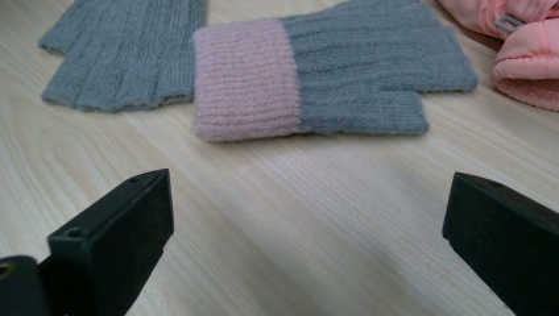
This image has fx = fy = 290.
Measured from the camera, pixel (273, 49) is 154 millimetres away.
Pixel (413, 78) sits 157 millimetres from the camera.
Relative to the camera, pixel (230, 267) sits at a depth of 122 millimetres.
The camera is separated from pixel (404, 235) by 124 millimetres.
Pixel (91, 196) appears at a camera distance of 141 millimetres.
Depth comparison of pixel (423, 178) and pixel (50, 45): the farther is pixel (50, 45).
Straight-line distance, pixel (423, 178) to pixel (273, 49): 101 millimetres.
